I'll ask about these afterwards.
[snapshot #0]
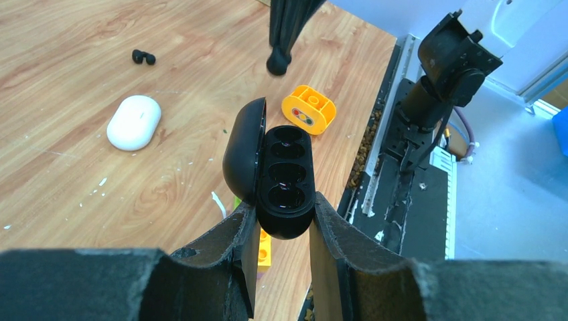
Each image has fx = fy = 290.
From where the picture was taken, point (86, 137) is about 11.1 inches away.
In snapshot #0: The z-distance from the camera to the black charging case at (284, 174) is 5.1 inches.
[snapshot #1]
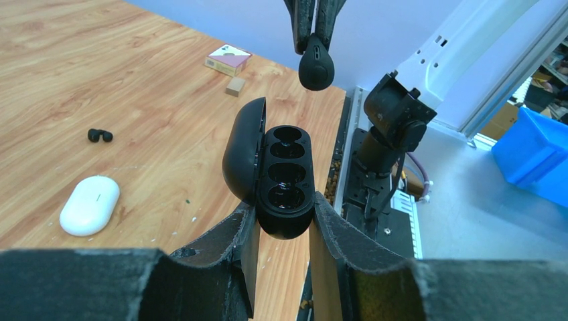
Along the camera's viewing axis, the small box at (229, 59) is 22.9 inches out.
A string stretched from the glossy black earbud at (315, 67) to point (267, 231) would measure 2.8 inches.
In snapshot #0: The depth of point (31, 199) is 9.3 inches.
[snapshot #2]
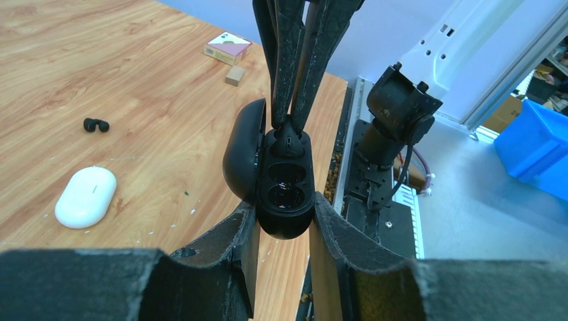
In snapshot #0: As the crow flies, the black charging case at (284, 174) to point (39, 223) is 8.8 inches.
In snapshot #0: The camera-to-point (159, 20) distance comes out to 16.5 inches.
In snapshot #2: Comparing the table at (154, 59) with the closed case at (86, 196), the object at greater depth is the table.
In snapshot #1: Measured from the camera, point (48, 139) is 13.3 inches away.
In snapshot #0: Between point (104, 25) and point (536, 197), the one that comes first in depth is point (104, 25).
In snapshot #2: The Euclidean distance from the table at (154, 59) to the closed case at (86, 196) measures 12.3 inches.
